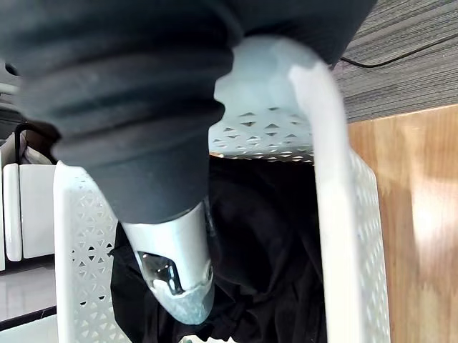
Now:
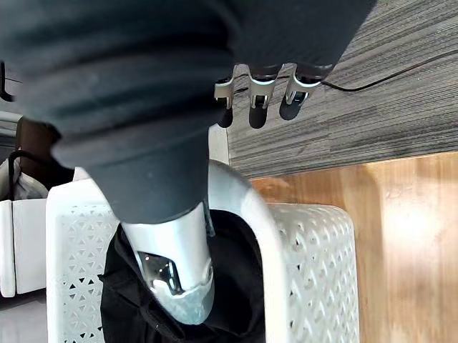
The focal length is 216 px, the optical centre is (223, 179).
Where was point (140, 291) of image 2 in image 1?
hidden
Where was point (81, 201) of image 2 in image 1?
hidden
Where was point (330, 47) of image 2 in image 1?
on the gripper
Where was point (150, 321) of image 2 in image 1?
hidden
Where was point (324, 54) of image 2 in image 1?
on the gripper
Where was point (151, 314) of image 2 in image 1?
hidden
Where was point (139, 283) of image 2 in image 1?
hidden
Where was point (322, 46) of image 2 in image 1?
on the gripper
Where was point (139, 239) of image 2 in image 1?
on the gripper
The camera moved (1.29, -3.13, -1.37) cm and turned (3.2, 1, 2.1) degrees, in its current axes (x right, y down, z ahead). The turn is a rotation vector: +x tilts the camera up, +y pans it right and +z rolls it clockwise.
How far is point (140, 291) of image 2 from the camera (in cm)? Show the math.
Same point in image 1: hidden, so can't triangulate
Estimated depth ≈ 20.2 cm
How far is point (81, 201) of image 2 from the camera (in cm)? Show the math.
Same point in image 1: hidden, so can't triangulate
Estimated depth ≈ 20.1 cm
